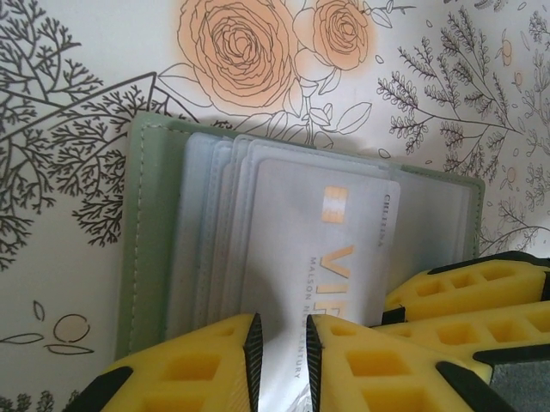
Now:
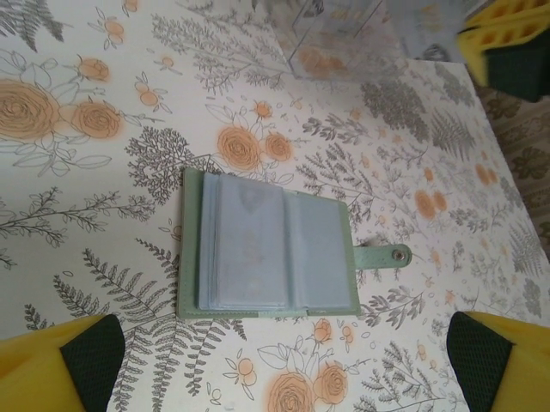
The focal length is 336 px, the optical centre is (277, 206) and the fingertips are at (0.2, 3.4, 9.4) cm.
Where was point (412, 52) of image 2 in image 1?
out of view
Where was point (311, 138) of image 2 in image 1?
[415, 1]
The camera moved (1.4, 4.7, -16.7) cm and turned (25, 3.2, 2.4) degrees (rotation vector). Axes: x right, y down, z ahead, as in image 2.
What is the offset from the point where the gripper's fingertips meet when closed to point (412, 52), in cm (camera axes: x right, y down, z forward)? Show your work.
Same point in image 1: out of view, so can't triangulate
Estimated depth ~ 25.8 cm
Right of the camera ~ 10.5 cm
Down from the camera ~ -12.0 cm
From the fingertips = (right, down, depth) - fingertips = (10.5, -12.0, 25.8) - (0.2, 3.4, 9.4) = (10.3, -15.4, 16.4) cm
Is that point where the fingertips would close? no
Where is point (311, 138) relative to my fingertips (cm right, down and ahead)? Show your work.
Same point in image 1: (415, 1)
Lens distortion: small
Without the rotation = (415, 1) rotated by (-25, -3.2, -2.4) degrees = (371, 166)
Parallax in x = 371 - 311 = 60 px
Pixels from centre = 371 - 277 = 94 px
Depth = (focal length * move right - pixels from centre * move ahead) / parallax = (336 * 1.4 - 94 * (-16.7)) / 60 = (470.4 - (-1569.8)) / 60 = 2040.2 / 60 = 34.0 cm
Right of the camera = (x - centre x) * depth / focal length = (311 - 277) * 34.0 / 336 = 3.4 cm
Down from the camera = (y - centre y) * depth / focal length = (138 - 206) * 34.0 / 336 = -6.9 cm
From the fingertips = (right, down, depth) - fingertips = (3.4, -6.9, 34.0) - (0.2, 3.4, 9.4) = (3.2, -10.3, 24.6) cm
Is that point where the fingertips would close? no
